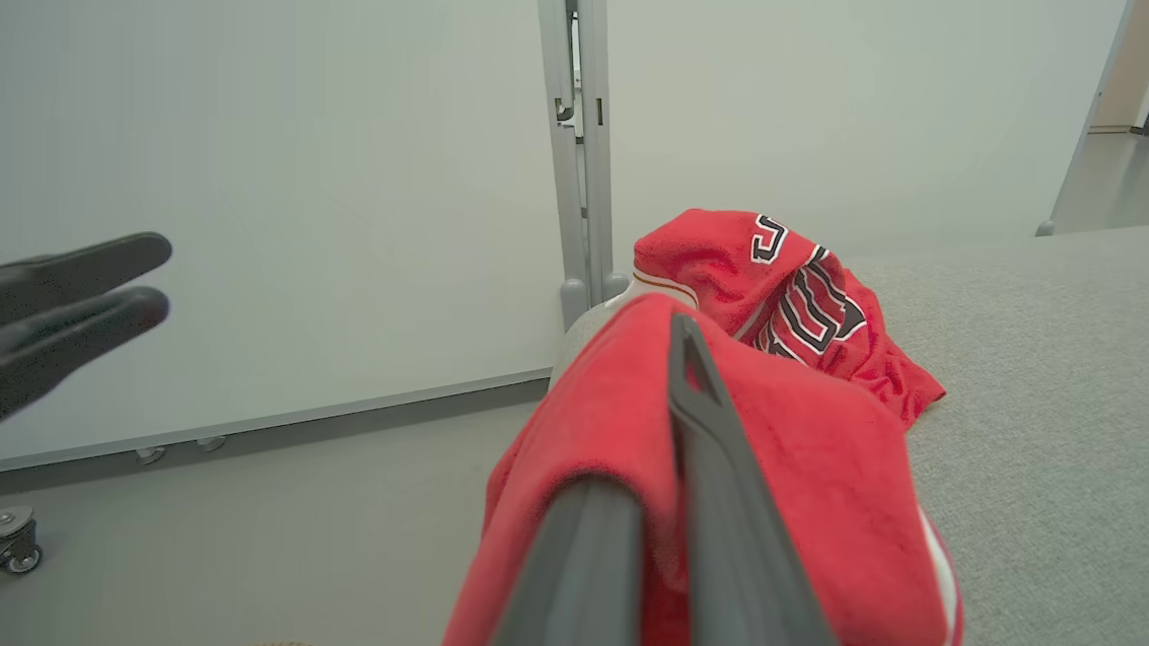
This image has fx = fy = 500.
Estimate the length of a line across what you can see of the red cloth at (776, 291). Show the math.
Actual span ≈ 20.0 cm
Opposite edges: (660, 227), (931, 376)
Span in pixels = √((931 - 660)² + (376 - 227)²) = 309 px
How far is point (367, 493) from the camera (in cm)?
69.2
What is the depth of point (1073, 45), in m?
0.839
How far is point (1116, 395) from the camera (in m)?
0.314
